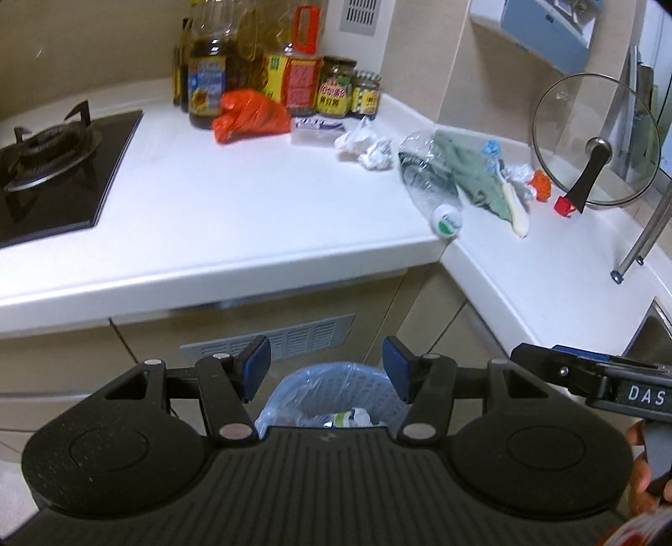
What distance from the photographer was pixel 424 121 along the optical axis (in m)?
0.496

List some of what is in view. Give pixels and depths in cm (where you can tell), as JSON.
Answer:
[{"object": "crushed clear bottle", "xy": [423, 177]}, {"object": "red cap", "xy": [564, 206], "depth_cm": 46.6}, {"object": "orange plastic bag", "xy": [248, 116], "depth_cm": 40.9}, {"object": "white brush", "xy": [516, 206], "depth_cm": 39.1}, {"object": "green cloth", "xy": [465, 168], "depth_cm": 42.4}, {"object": "gas hob", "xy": [55, 168]}]

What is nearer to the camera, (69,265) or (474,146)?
(69,265)

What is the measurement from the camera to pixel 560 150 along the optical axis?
0.634 metres

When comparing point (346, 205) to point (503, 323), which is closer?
point (503, 323)

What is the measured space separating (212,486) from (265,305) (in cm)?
29.7

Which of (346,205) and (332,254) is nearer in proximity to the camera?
(332,254)

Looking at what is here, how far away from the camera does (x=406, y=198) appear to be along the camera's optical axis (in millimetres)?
383

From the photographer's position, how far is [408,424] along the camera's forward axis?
6.3cm

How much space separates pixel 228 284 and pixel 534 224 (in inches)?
17.50

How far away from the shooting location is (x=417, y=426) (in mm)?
62

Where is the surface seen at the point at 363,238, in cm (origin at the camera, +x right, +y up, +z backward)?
(3.5, 2.7, -30.8)

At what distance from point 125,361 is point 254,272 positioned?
0.221 meters

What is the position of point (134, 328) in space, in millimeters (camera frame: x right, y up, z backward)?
(-206, -66, -282)

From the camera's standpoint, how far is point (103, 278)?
219 millimetres

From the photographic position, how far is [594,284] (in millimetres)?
333

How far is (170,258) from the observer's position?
9.84 inches

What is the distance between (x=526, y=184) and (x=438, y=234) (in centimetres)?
21.8
